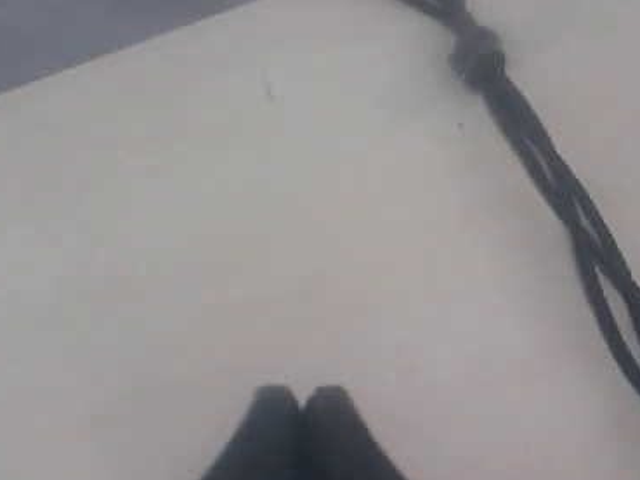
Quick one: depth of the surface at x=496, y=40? 20.3 inches
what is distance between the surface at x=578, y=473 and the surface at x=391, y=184 7.2 inches
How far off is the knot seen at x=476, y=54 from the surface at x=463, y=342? 7.4 inches
